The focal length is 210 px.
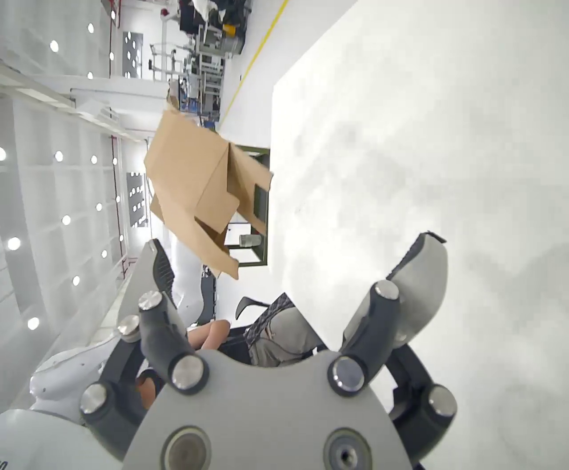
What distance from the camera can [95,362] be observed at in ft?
1.334

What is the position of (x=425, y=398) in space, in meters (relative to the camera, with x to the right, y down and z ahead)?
(0.049, 0.055, 0.065)

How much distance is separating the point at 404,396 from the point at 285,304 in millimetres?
846

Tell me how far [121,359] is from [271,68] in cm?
282.6

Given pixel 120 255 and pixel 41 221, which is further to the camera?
pixel 120 255

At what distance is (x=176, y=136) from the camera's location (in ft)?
0.787

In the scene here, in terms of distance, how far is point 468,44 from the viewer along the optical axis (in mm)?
167

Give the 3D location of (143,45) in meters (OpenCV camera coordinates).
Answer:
(-3.364, -4.748, 5.011)

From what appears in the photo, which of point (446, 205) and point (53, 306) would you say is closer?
point (446, 205)

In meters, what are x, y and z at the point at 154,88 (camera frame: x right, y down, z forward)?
(-2.724, -3.218, 4.577)

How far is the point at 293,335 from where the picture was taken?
0.801m

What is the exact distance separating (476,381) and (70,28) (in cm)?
706.3

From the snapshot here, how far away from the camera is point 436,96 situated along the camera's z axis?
204 millimetres

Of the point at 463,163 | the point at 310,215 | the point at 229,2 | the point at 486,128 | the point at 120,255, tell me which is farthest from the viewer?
the point at 120,255

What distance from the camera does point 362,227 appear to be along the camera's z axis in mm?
322

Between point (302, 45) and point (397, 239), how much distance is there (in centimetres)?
204.4

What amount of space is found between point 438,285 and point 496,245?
15.1 cm

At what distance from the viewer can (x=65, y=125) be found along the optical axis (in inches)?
162.90

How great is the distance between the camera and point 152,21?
15.876 ft

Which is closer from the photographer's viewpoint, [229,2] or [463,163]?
[463,163]

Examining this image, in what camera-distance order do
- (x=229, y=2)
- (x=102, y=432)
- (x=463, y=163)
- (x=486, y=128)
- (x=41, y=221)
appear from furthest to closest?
(x=41, y=221), (x=229, y=2), (x=463, y=163), (x=486, y=128), (x=102, y=432)

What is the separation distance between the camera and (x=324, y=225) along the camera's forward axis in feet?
1.375

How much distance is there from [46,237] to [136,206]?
2503 millimetres
